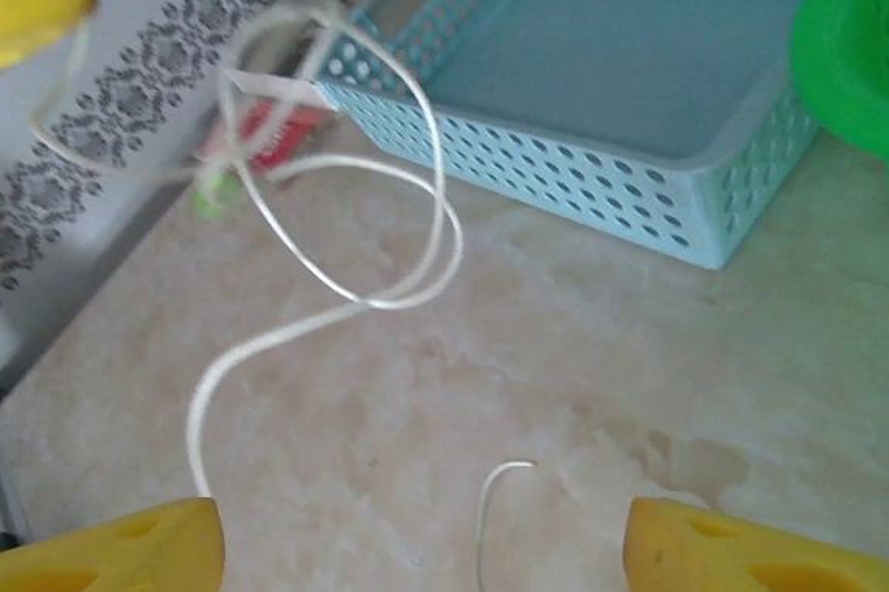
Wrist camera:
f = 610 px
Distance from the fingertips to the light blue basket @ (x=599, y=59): 36.8 centimeters.
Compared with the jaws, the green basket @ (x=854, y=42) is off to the right.
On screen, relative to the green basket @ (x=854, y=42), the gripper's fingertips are lower.
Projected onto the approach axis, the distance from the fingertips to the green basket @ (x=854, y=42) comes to 15.4 centimeters.
